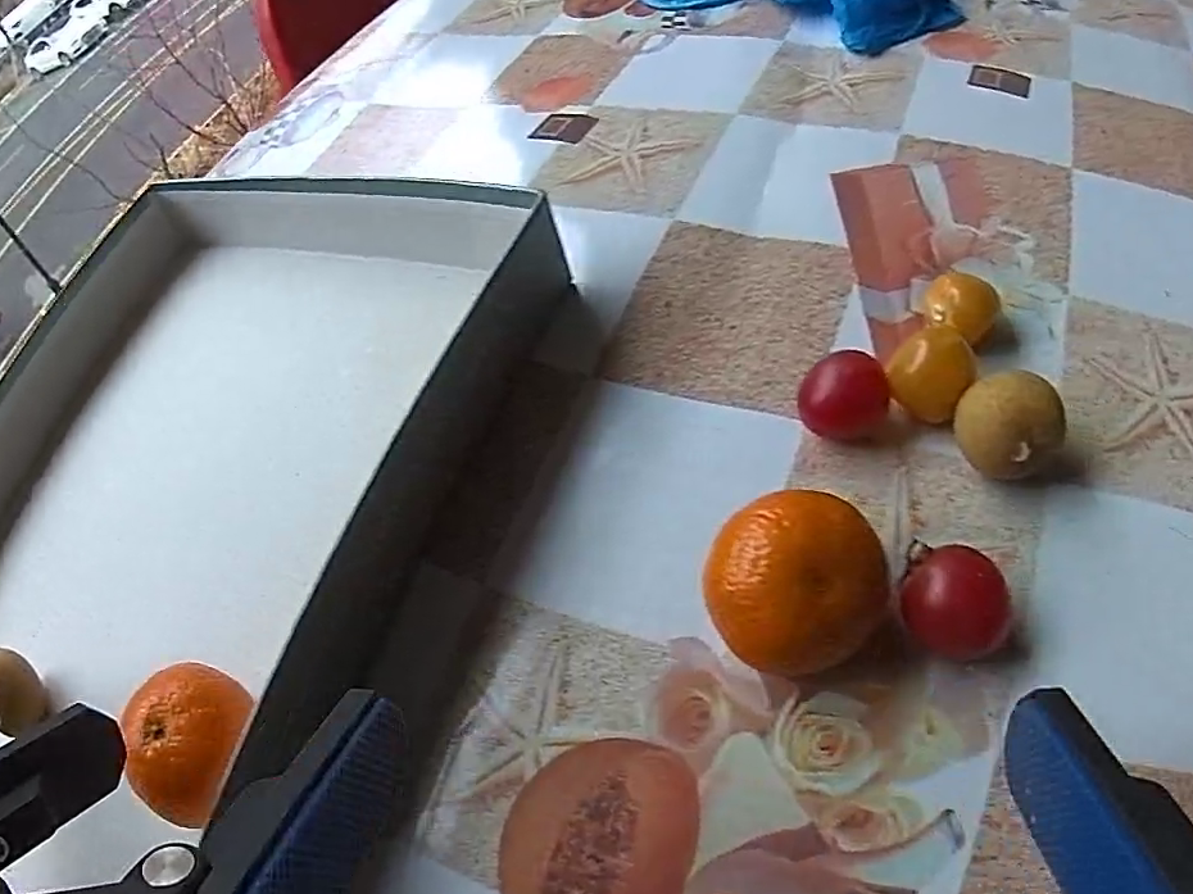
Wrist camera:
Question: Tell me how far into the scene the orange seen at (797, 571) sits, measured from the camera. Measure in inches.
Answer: 5.8 inches.

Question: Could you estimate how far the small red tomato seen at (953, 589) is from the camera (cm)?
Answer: 15.3 centimetres.

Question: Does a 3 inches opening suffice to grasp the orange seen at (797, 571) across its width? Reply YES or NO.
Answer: YES.

